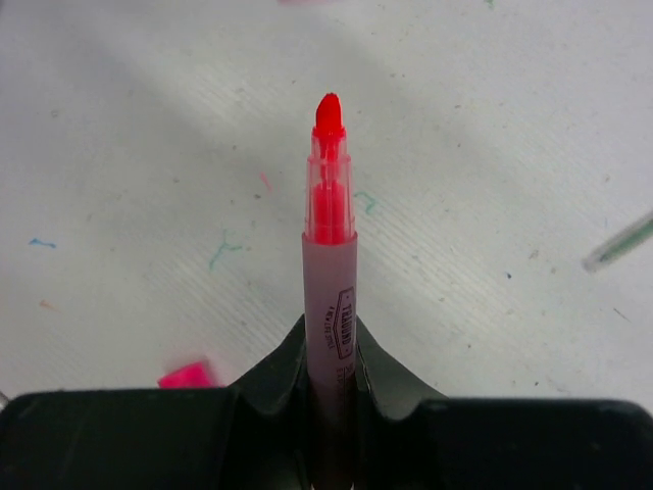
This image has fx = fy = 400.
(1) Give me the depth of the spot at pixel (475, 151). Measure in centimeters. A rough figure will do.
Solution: 24 centimeters.
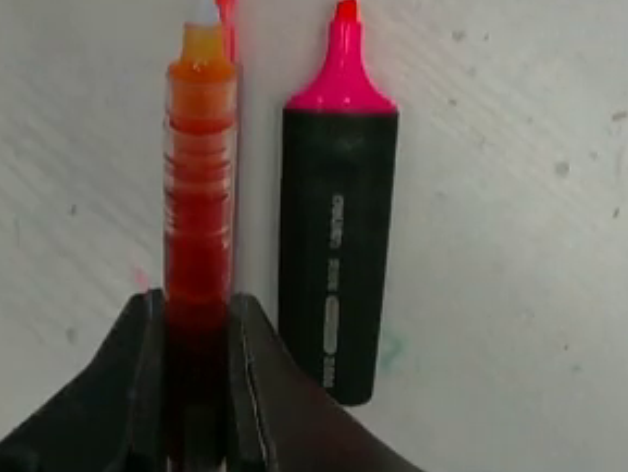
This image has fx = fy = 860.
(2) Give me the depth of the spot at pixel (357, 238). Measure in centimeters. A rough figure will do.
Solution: 21 centimeters.
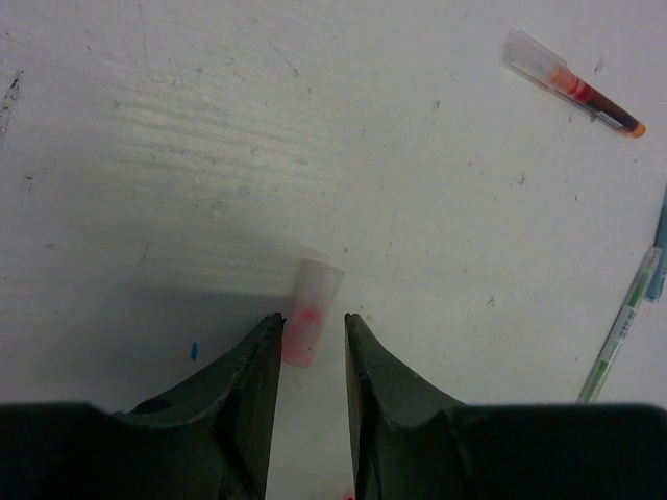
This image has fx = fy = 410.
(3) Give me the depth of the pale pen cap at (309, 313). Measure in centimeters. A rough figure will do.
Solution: 16 centimeters.
